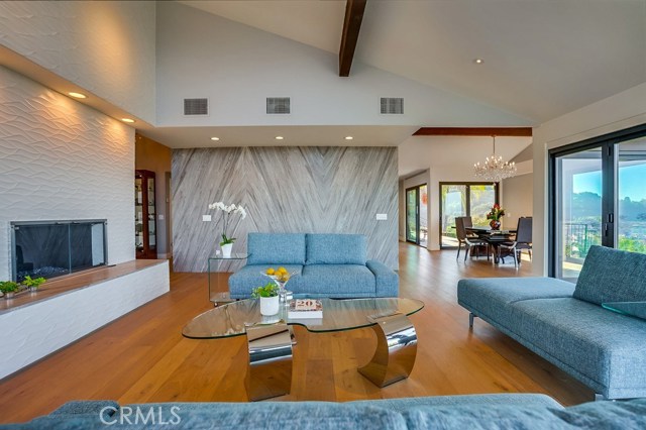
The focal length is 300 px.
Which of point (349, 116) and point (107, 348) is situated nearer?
point (107, 348)

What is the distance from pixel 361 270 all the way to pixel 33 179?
11.8 ft

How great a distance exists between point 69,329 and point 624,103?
236 inches

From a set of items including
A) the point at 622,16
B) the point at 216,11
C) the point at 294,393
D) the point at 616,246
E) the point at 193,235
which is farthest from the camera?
the point at 193,235

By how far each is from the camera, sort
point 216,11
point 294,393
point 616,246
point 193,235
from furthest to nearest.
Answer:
point 193,235, point 216,11, point 616,246, point 294,393

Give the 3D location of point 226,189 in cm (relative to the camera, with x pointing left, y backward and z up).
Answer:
(187, -582, 50)

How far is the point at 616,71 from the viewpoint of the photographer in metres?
3.03

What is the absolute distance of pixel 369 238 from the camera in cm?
582

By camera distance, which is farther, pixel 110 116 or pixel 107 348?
pixel 110 116

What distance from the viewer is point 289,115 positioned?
4.34 metres

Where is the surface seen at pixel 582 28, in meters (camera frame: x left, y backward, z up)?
(-2.36, -2.73, 1.69)

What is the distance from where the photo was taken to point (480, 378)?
2154 mm

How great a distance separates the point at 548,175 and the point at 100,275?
6076 mm

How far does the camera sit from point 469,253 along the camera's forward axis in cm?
796

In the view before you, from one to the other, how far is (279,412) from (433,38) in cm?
403

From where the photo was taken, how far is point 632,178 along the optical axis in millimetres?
3373

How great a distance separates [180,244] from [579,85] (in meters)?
6.55

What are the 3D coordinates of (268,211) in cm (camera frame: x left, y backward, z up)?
(104, -579, 7)

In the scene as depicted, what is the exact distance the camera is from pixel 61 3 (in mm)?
2900

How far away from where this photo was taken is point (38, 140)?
9.86 feet

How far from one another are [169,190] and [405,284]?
245 inches

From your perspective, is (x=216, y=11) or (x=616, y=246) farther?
(x=216, y=11)

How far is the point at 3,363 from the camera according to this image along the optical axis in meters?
2.13
